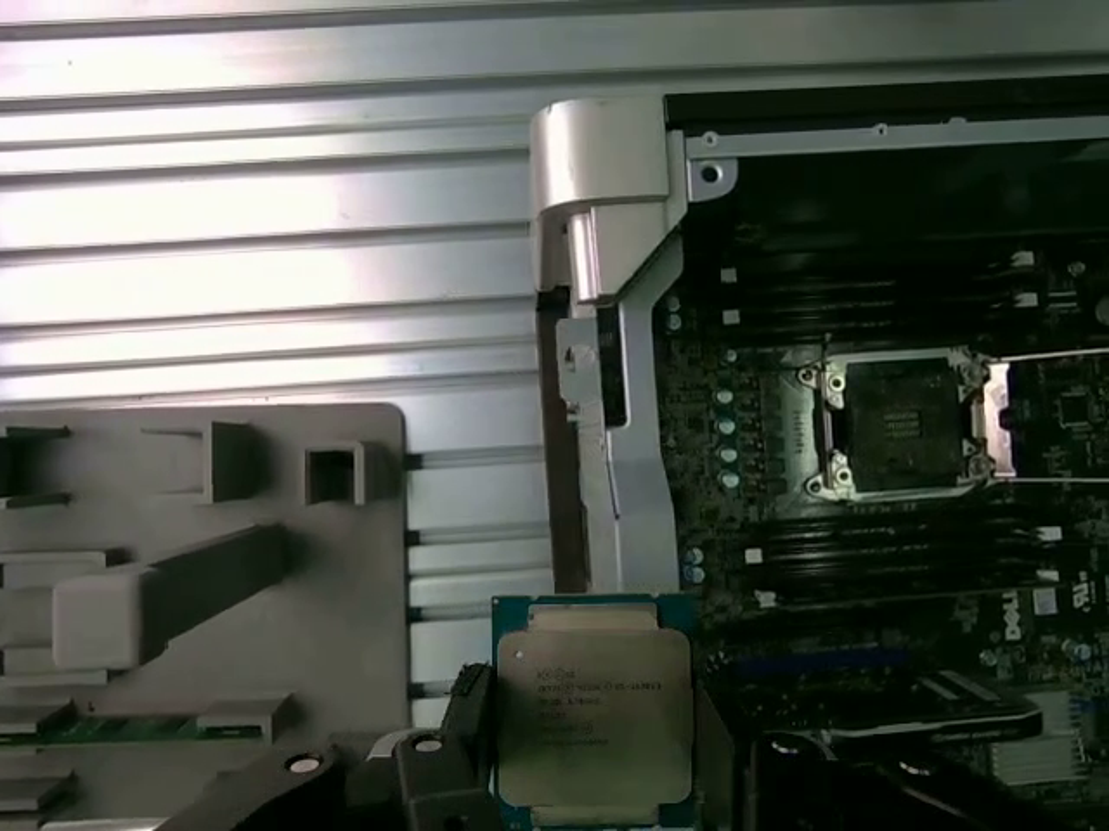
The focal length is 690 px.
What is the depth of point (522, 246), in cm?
36.1
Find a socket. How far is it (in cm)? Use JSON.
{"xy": [901, 425], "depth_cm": 34.4}
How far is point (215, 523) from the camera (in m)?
0.349
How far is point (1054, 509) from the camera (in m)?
0.347
